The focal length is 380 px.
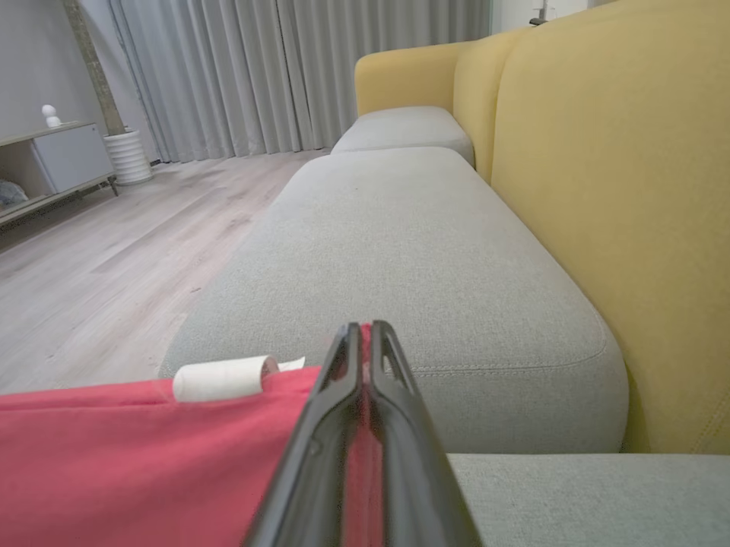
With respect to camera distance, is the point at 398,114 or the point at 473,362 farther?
the point at 398,114

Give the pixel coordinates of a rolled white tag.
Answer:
(220, 380)

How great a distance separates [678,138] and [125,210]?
2654 millimetres

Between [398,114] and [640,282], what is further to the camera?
[398,114]

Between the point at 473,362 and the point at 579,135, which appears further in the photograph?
the point at 579,135

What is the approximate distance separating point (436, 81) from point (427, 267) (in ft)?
7.05

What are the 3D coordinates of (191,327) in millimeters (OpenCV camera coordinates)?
(-224, 70, 474)

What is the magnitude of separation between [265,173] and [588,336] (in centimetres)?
272.9

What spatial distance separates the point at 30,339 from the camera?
1124 mm

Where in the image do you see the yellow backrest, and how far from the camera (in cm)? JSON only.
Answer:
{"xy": [673, 191], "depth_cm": 37.0}

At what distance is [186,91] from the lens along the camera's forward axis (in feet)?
10.89

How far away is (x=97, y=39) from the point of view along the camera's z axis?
2.93 m

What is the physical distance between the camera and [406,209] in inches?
28.36

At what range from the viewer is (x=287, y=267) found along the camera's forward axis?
22.09 inches

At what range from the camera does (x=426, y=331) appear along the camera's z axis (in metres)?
0.41

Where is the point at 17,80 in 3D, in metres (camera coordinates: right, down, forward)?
(-2.137, -1.190, 2.265)

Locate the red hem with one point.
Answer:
(101, 414)

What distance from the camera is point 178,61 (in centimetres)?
321.4

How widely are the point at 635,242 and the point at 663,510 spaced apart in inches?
12.03

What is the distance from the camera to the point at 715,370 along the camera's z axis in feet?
1.06
